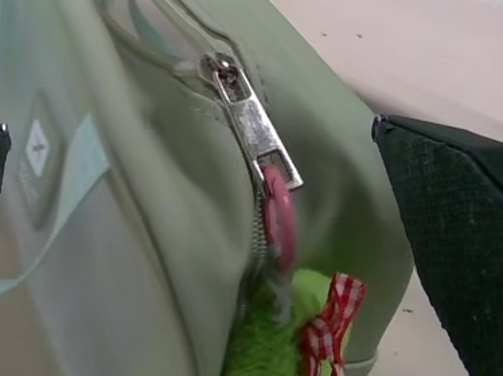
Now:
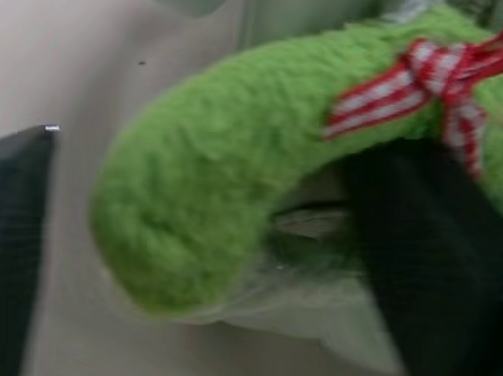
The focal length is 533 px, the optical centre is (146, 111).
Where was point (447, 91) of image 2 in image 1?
moved
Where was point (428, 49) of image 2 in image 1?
moved
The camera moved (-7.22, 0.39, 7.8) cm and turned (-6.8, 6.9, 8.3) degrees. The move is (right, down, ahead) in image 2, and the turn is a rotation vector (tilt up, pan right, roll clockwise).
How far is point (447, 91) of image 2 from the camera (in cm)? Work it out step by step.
In image 1: it moved, so can't triangulate
Depth ~ 7.3 cm
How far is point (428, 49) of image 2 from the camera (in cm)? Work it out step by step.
In image 1: it moved, so can't triangulate
Depth ~ 7.4 cm
